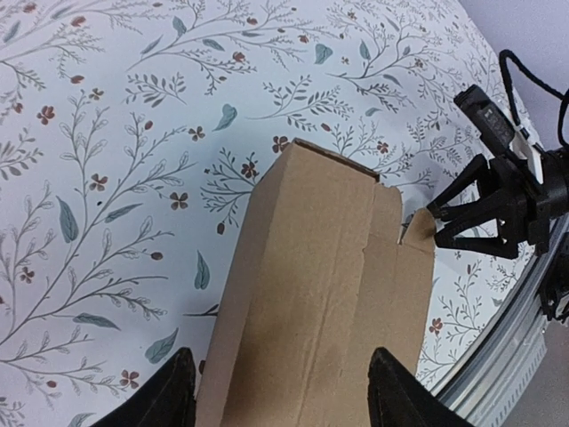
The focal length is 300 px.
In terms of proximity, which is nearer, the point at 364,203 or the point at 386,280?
the point at 364,203

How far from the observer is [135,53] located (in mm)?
218

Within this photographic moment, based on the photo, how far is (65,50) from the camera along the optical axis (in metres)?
0.20

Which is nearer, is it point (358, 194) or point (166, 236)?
point (358, 194)

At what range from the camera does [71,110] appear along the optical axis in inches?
7.56

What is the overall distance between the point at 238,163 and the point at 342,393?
0.20m

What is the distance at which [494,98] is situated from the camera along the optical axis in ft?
1.30

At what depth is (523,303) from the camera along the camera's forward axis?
32.0 cm

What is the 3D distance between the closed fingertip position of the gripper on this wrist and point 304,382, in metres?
0.04

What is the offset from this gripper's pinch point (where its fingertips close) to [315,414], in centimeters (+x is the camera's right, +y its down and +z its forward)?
(1.5, 4.0, 2.3)

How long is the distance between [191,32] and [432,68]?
0.31m

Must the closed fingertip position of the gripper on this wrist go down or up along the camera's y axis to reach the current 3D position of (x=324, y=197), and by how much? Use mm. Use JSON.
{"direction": "up", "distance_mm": 58}

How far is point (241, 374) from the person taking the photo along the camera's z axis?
11.4cm

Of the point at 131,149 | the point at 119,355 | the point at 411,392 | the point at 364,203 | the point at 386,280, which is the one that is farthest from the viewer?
the point at 386,280

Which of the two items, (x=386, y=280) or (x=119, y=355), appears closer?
(x=119, y=355)

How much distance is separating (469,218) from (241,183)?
0.613ft

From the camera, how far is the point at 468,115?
186 mm

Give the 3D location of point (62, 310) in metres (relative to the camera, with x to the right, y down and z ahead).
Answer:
(-0.151, 0.070, 0.164)

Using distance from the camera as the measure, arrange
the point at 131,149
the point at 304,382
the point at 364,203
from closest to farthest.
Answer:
the point at 304,382, the point at 364,203, the point at 131,149

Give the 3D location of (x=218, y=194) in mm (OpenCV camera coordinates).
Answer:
(-46, -11, 219)

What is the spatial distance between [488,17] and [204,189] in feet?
2.22

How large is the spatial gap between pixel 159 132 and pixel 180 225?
0.07m

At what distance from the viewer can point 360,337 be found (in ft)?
0.73

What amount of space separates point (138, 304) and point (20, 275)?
94 mm

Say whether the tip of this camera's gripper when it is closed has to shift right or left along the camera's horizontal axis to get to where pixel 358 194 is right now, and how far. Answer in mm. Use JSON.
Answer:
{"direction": "right", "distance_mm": 38}

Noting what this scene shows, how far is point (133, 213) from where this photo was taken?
19.6 cm

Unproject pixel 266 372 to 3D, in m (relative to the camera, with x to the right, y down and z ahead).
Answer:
(-0.007, 0.070, 0.117)
